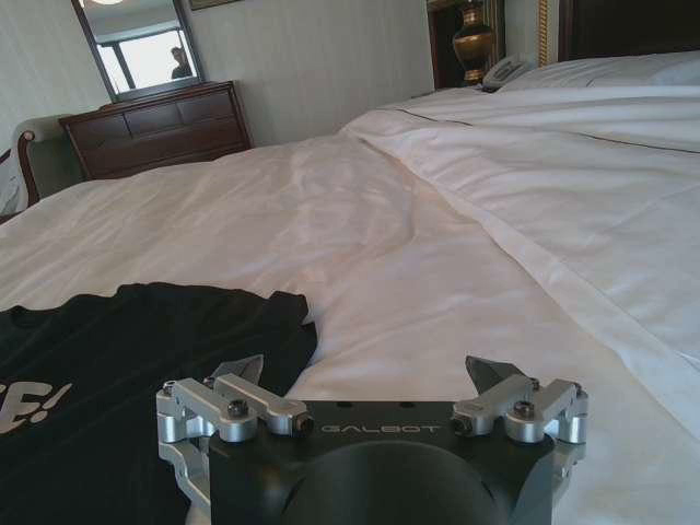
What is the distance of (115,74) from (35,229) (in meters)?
2.538

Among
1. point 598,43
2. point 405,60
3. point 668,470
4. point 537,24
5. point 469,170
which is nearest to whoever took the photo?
point 668,470

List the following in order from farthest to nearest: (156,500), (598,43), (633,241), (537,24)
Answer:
(537,24), (598,43), (633,241), (156,500)

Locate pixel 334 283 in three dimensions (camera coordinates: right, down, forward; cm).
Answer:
(-1.4, 2.2, 53.7)

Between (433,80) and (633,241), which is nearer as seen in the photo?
(633,241)

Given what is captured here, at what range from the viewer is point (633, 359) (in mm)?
284

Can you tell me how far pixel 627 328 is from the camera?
29.4 centimetres

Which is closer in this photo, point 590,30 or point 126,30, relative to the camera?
point 590,30

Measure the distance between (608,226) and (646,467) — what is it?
20.4cm

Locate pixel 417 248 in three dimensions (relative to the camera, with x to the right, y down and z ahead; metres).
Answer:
(0.092, -0.022, 0.548)

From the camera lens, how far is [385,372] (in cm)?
37.7

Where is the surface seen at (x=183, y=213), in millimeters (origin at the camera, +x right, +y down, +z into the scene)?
(-364, -118, 959)

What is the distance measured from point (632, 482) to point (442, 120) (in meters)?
0.828

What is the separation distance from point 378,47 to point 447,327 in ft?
11.372

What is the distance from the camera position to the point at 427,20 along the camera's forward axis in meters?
3.328

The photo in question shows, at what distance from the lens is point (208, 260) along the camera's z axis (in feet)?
2.226

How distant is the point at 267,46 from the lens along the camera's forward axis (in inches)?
127.92

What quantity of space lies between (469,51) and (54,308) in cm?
228.6

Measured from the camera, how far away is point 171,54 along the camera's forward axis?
3150mm

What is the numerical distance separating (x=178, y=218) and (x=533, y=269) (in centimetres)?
76.2

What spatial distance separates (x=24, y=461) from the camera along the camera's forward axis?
0.353 metres

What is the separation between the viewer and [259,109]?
11.232 ft

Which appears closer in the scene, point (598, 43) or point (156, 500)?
point (156, 500)
